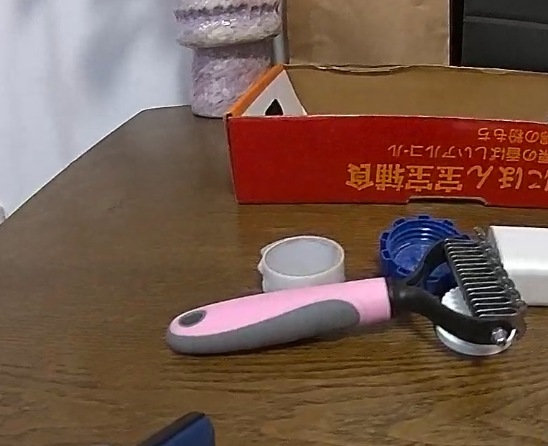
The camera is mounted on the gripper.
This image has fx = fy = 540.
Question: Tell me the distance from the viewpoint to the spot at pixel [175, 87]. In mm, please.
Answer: About 773 mm.

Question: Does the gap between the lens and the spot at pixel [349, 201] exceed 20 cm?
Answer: Yes.

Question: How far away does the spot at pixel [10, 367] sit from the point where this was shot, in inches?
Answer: About 10.5 in.

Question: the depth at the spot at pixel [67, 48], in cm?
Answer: About 77.1 cm.

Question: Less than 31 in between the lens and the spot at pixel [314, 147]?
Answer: Yes.

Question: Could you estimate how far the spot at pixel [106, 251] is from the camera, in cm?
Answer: About 37.2 cm.

